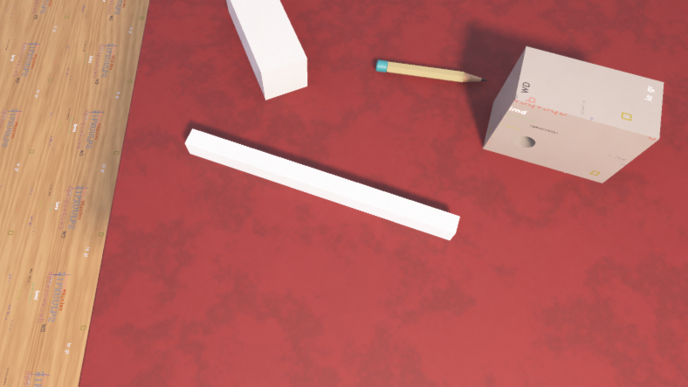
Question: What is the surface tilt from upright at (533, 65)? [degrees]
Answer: 90 deg

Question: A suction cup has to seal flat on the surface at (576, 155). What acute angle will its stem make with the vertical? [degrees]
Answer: 90 deg

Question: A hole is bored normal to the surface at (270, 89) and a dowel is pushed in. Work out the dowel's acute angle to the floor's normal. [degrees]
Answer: 90 deg

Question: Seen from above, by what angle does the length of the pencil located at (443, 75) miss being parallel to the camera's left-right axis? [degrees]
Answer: 8 deg

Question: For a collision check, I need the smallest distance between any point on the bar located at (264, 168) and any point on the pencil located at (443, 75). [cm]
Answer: 12.4 cm

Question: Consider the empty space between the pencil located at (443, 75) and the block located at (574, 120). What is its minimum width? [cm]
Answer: 2.0 cm

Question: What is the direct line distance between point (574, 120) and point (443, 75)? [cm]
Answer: 13.6 cm

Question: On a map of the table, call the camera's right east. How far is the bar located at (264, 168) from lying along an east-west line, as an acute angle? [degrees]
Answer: 19 deg

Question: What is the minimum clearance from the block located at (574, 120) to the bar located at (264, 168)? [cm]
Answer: 7.9 cm

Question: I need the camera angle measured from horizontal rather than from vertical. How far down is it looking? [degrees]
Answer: 68 deg

